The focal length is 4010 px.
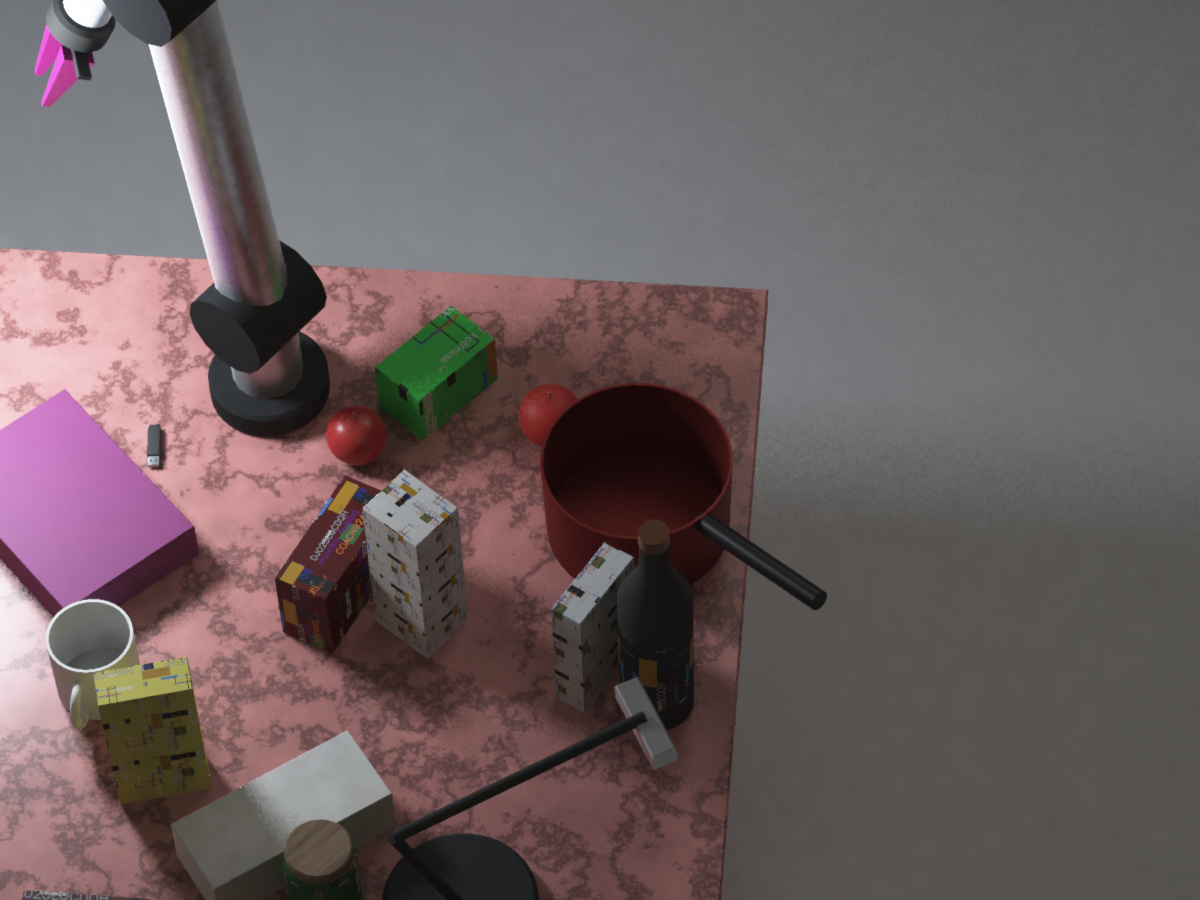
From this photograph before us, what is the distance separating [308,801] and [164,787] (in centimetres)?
16.5

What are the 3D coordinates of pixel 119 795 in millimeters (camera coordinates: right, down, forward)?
(-484, 348, 4039)

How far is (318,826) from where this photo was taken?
3.89 m

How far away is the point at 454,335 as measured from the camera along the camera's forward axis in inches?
169.58

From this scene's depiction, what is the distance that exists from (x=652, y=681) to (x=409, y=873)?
0.31 m

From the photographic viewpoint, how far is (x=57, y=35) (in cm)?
413.0

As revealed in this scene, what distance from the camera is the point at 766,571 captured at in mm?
4050

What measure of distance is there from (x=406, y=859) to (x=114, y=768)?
13.36 inches

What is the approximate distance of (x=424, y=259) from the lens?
534.3 cm

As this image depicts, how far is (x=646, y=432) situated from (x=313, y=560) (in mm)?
404

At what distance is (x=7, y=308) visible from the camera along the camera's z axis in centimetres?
443.4

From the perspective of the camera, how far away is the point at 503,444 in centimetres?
431.0

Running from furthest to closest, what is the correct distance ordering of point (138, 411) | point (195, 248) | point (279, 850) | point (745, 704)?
point (195, 248)
point (745, 704)
point (138, 411)
point (279, 850)

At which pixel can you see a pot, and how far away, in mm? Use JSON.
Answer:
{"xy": [646, 475], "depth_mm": 4276}

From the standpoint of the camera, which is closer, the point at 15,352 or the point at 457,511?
the point at 457,511

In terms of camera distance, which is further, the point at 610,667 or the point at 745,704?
the point at 745,704

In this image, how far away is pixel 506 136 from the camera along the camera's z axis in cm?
546.6

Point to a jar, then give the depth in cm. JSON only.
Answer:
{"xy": [321, 863], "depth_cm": 386.6}

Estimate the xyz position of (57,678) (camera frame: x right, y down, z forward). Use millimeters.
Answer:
(-552, 233, 4083)
